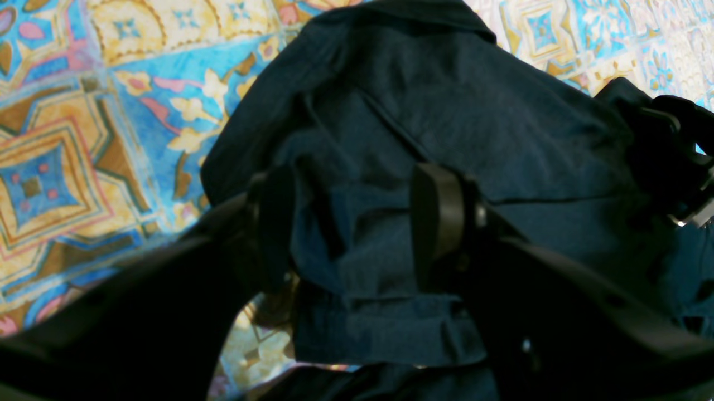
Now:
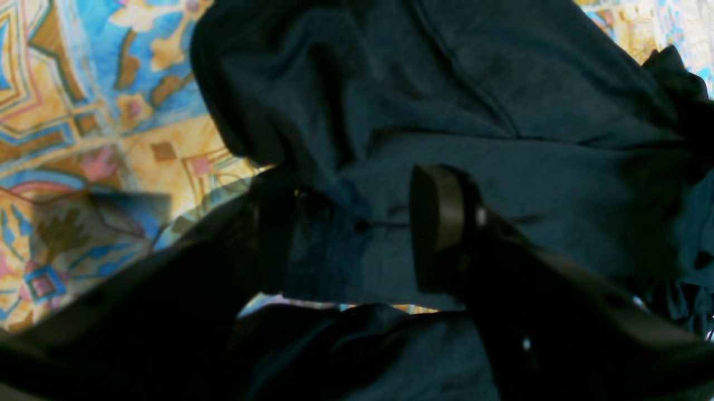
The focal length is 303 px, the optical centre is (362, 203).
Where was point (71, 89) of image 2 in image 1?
[138, 203]
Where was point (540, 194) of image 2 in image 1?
hidden
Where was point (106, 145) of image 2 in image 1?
[165, 243]
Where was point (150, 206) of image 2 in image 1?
hidden
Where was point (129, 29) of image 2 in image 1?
[183, 152]
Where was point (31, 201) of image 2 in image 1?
hidden
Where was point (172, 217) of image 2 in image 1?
hidden
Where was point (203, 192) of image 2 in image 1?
hidden
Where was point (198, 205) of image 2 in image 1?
hidden
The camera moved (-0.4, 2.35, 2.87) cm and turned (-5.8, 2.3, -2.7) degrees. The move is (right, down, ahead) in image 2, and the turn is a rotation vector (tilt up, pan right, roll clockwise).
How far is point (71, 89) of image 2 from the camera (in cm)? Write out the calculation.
In image 1: (138, 203)
Lens distortion: small
Corrected for the turn = (138, 203) rotated by (5.8, -2.3, 2.7) degrees = (118, 160)
Shift in y = 160 - 89 = 71 px
Pixels from centre = 160 - 203 = -43 px
Depth = (focal length * move down - pixels from centre * move ahead) / shift = (303 * 2.35 - (-43) * 2.87) / 71 = (712.05 - (-123.41)) / 71 = 835.46 / 71 = 11.8 cm
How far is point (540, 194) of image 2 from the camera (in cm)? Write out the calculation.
In image 1: hidden, so can't triangulate
Depth by eye: about 18.8 cm
